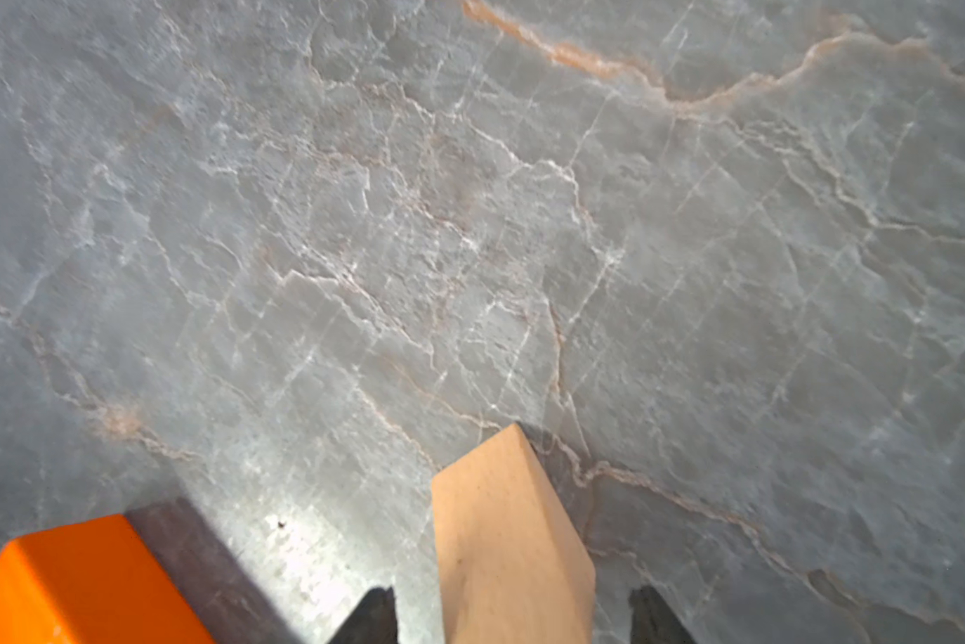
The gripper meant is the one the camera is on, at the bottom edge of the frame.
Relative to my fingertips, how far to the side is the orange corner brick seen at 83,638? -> Left: 10.6 centimeters
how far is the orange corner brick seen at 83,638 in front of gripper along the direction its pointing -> 1.2 centimeters
